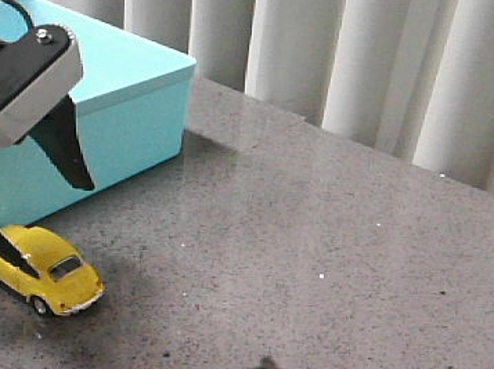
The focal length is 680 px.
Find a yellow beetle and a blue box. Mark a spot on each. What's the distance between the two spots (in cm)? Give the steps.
Yellow beetle: at (67, 286), depth ~ 47.0 cm
Blue box: at (130, 94), depth ~ 58.3 cm
Gap across the image ~ 15.7 cm
Depth gap = 58.3 - 47.0 = 11.3 cm
Straight-line distance = sqrt(gap across the image**2 + depth gap**2) = sqrt(15.7**2 + 11.3**2) = 19.3 cm
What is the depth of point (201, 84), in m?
0.867
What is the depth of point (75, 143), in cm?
44.8
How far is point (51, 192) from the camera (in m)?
0.562
